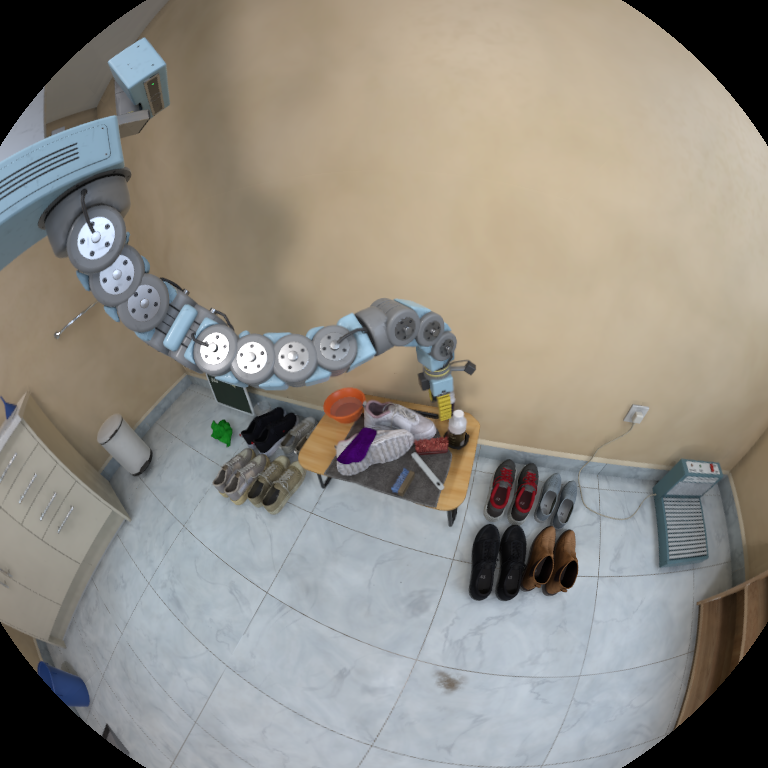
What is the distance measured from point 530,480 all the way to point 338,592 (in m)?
0.832

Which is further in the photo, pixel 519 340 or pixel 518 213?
pixel 519 340

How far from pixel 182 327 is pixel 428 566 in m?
1.003

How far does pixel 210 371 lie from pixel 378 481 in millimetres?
615

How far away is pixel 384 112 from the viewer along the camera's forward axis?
1.395 feet

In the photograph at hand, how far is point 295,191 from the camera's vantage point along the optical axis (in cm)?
64.6

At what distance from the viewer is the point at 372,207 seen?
0.623 metres

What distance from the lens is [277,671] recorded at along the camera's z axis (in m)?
0.513

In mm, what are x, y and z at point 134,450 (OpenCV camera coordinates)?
(-1582, 422, 1175)

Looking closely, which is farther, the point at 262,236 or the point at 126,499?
the point at 126,499

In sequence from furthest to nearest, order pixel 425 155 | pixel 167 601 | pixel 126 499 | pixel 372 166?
pixel 126 499
pixel 167 601
pixel 372 166
pixel 425 155

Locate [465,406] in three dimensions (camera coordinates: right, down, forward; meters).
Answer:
(0.304, 0.084, 0.983)

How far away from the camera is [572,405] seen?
0.786 m

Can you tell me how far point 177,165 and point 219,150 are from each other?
1.030 feet

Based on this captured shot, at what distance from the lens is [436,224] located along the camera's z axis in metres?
0.601

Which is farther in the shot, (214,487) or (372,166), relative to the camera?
(214,487)

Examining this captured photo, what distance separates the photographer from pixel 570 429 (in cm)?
85.3

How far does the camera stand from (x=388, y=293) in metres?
0.792

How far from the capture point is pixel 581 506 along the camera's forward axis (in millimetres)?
845

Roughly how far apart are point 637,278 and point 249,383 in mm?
910

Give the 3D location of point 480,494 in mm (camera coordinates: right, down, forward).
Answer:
(393, 450, 999)

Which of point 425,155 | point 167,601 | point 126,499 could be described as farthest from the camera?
point 126,499

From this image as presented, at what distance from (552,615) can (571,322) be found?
3.192 ft
